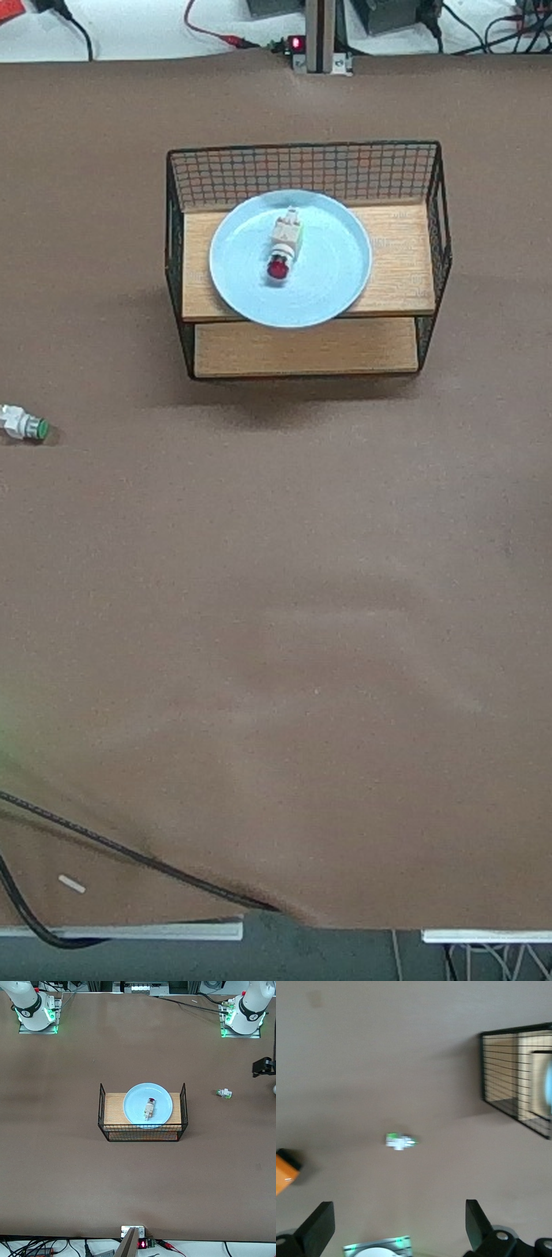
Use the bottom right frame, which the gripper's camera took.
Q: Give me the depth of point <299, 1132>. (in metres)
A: 0.524 m.
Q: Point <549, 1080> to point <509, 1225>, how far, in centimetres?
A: 50.5 cm.
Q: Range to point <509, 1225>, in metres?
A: 0.687 m.
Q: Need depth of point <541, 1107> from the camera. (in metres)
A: 0.414 m.
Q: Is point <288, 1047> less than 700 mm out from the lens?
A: Yes.
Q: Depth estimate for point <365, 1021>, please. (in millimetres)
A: 460 mm.
